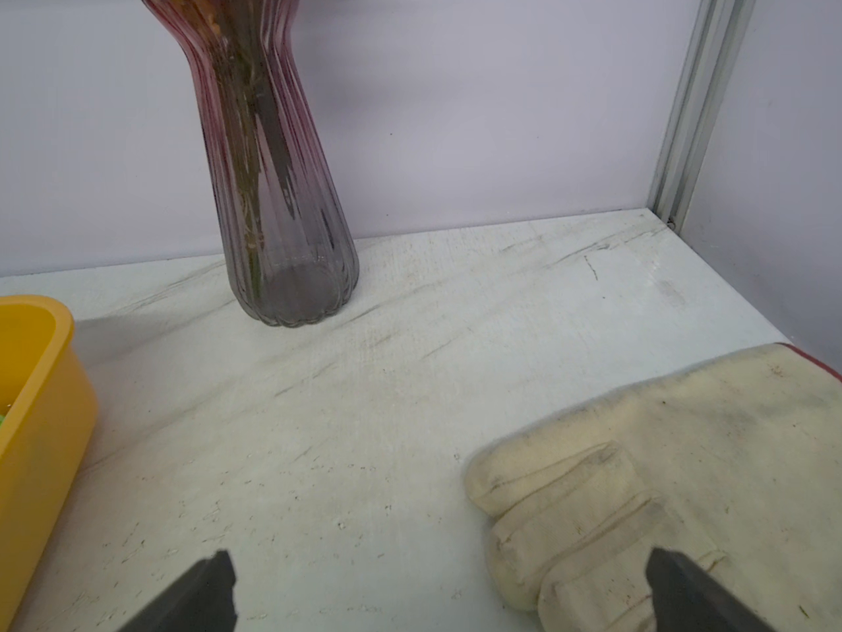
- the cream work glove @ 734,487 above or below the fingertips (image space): above
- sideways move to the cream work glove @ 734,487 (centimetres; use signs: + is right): +15.9
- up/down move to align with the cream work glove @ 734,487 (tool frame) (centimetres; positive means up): -9.1
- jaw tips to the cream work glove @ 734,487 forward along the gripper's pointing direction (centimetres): 11.6
